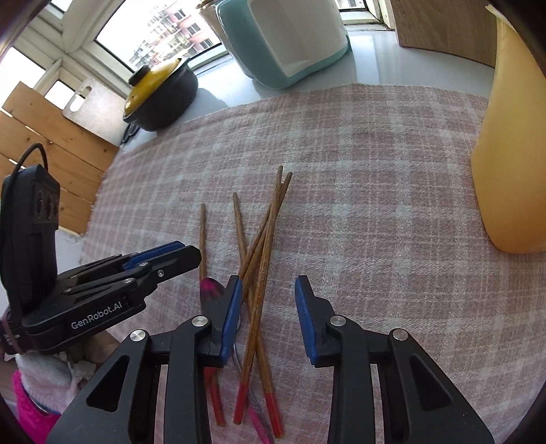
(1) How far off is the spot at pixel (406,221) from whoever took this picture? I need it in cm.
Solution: About 12.4 cm
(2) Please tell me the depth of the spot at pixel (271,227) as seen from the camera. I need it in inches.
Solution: About 6.4 in
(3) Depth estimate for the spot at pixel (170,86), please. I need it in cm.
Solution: About 26.2 cm
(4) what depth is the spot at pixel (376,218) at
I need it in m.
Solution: About 0.134 m
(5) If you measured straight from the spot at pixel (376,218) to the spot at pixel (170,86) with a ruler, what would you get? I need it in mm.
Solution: About 352 mm
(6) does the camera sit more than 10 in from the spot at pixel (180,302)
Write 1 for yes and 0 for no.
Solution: 0
